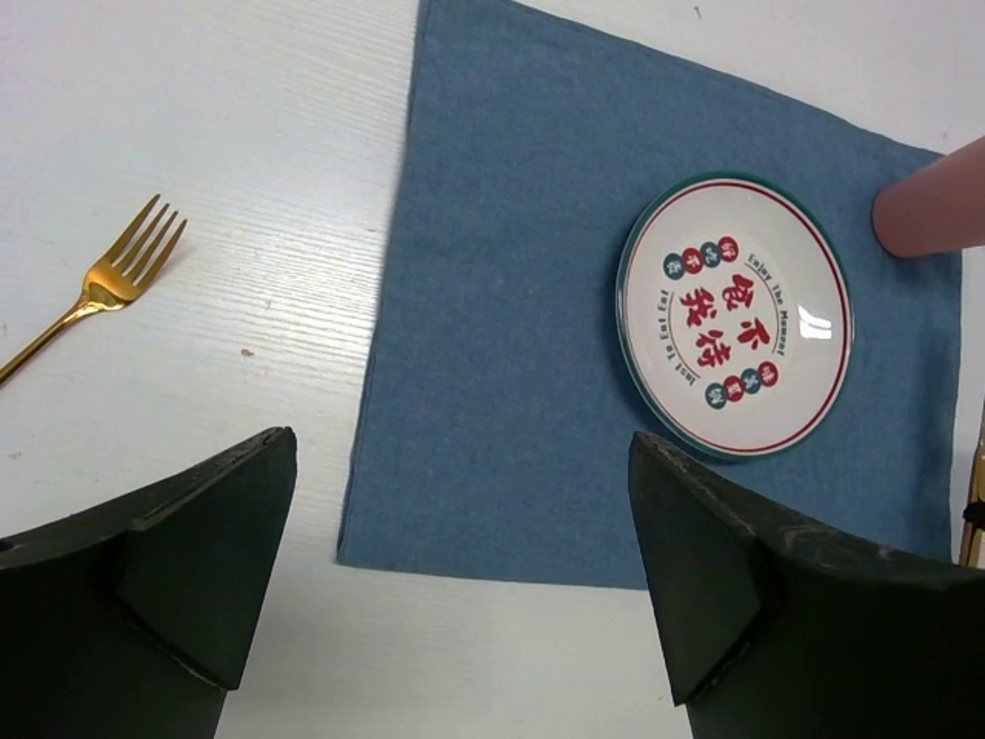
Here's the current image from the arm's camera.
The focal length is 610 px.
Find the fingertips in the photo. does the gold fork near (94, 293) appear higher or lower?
higher

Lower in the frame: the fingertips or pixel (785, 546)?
pixel (785, 546)

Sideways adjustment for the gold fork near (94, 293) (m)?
left: 0.197 m

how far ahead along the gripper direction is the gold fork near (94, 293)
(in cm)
14.7 cm

